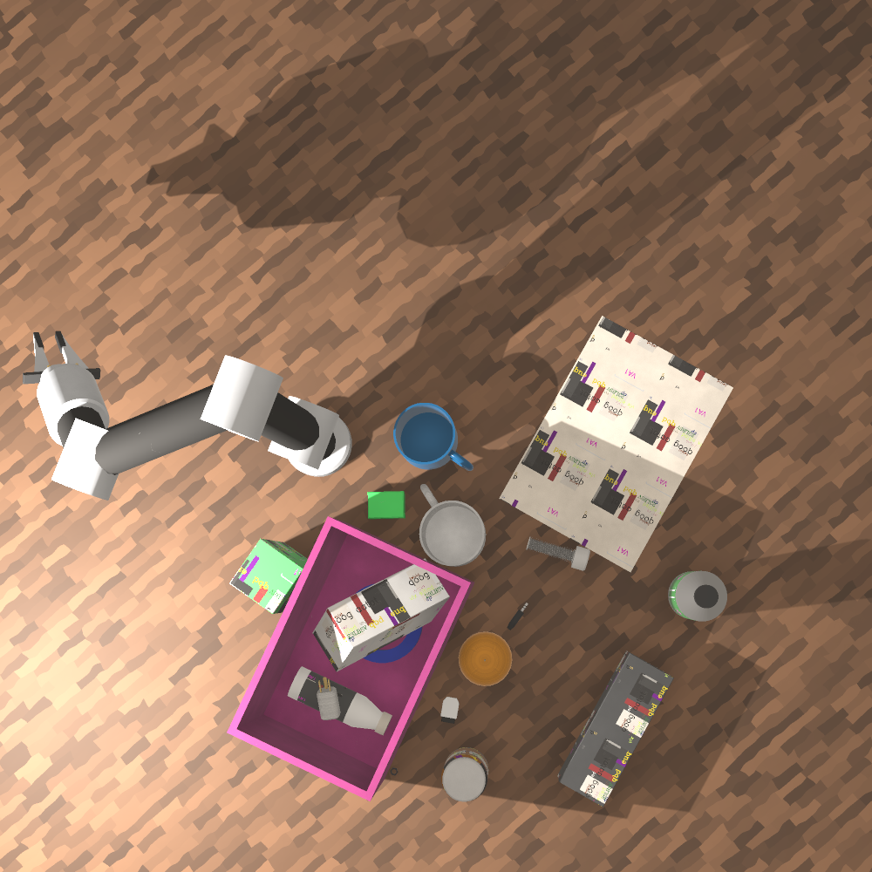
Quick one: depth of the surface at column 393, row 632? 209 centimetres
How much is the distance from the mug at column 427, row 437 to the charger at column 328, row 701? 39 centimetres
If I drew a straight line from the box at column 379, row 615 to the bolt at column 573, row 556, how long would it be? 30 centimetres
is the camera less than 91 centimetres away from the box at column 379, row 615 no
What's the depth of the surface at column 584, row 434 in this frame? 223 centimetres
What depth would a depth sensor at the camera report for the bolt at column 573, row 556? 219 centimetres
